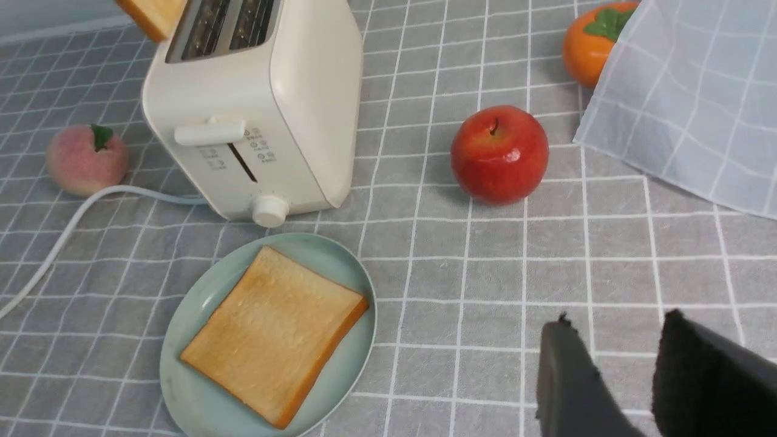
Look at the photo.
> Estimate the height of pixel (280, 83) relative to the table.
about 6.3 inches
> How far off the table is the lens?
about 15.8 inches
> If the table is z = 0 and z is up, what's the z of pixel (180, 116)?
about 6.1 inches
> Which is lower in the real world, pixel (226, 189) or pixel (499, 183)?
pixel (499, 183)
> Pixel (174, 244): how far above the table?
about 0.0 inches
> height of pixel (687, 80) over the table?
about 1.0 inches
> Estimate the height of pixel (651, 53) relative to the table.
about 2.2 inches
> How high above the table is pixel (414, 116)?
about 0.0 inches
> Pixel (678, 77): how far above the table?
about 1.3 inches
